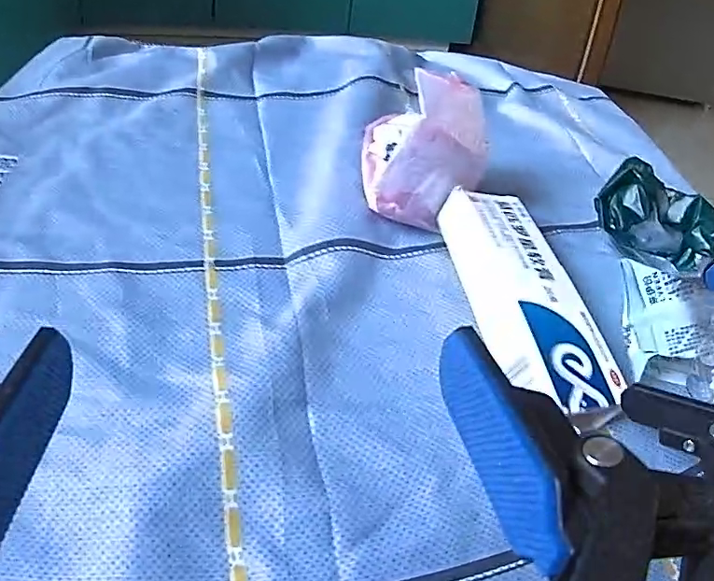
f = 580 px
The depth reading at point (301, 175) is 325mm.
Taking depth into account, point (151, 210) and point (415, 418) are 170mm apart.
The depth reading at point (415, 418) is 224mm.
